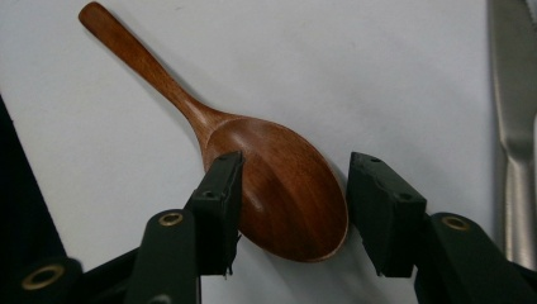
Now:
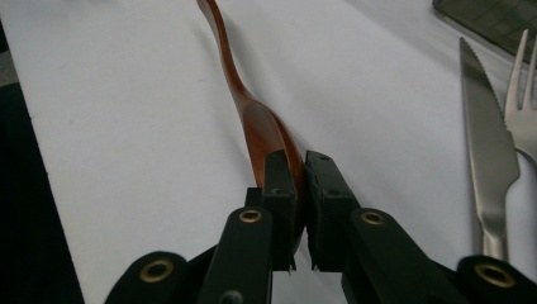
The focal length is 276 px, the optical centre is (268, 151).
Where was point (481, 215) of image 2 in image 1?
[506, 142]
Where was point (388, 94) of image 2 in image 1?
[398, 12]
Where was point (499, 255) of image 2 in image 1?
[525, 184]
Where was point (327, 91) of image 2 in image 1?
[326, 12]
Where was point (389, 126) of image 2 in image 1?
[399, 48]
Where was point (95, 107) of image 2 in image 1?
[60, 45]
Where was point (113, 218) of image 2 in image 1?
[90, 165]
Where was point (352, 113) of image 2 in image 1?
[356, 35]
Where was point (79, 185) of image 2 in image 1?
[49, 132]
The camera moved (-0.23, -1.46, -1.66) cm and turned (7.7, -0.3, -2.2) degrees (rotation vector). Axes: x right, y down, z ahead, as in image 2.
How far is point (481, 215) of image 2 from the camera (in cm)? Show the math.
Match in image 1: (506, 142)
Lens distortion: small
Corrected for the turn = (506, 142) rotated by (-7.7, 0.3, 2.2) degrees = (510, 189)
Parallax in x = 510 - 481 = 29 px
Pixels from centre = 510 - 268 = 242 px
Depth = (focal length · move right - pixels from centre · move ahead) / parallax = (276 · (-0.23) - 242 · (-1.66)) / 29 = (-63.48 - (-401.72)) / 29 = 338.24 / 29 = 11.7 cm
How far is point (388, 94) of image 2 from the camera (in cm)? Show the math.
Match in image 1: (398, 12)
Lens distortion: small
Corrected for the turn = (398, 12) rotated by (-7.7, 0.3, 2.2) degrees = (397, 60)
Parallax in y = 60 - 94 = -34 px
Pixels from centre = 60 - 151 = -91 px
Depth = (focal length · move down - pixels from centre · move ahead) / parallax = (276 · (-1.46) - (-91) · (-1.66)) / (-34) = (-402.96 - 151.06) / (-34) = -554.02 / (-34) = 16.3 cm
